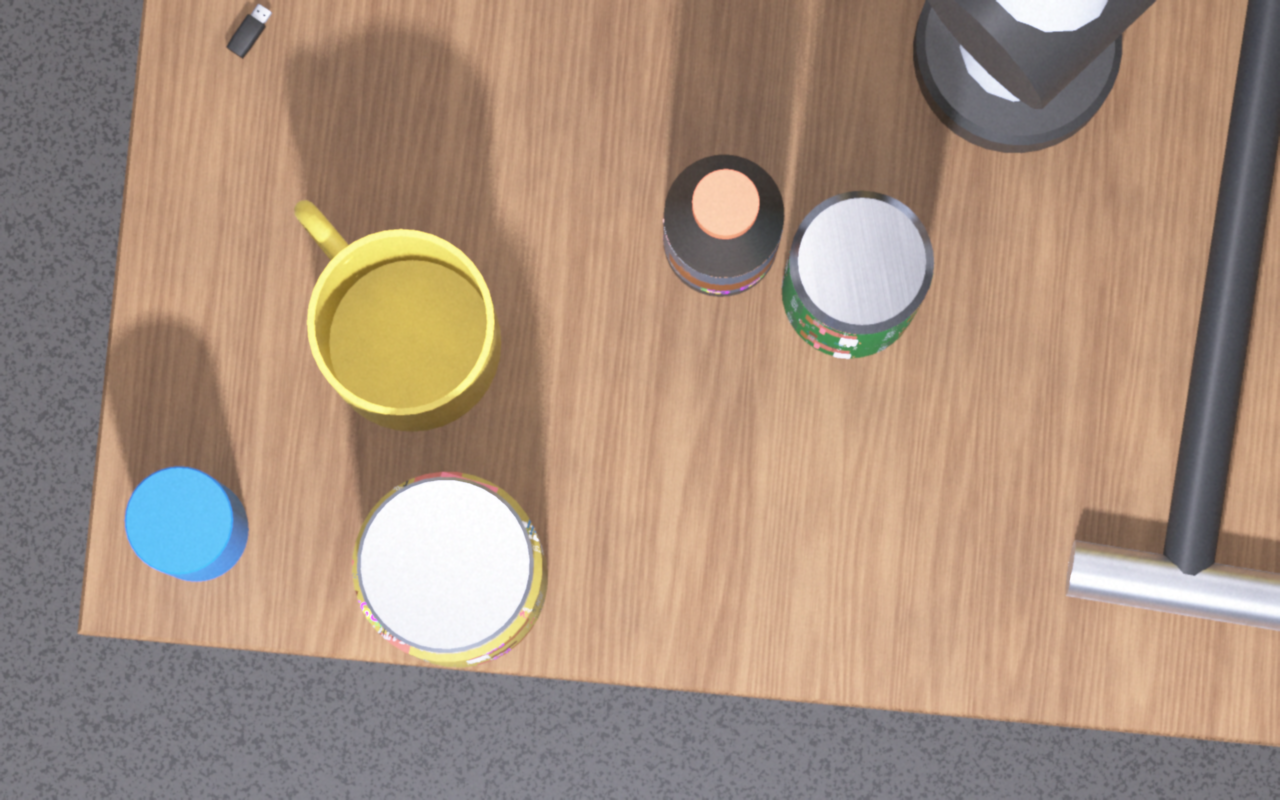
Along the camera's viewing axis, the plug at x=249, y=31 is 204 centimeters out.
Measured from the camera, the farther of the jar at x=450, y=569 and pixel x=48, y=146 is pixel x=48, y=146.
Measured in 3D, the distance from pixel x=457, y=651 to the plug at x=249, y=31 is 35 centimeters.
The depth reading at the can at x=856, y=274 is 192 centimeters.
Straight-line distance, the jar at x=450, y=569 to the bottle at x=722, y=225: 20 centimeters.
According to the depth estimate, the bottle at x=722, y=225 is 191 centimeters from the camera.
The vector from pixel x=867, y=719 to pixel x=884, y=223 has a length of 105 centimeters.
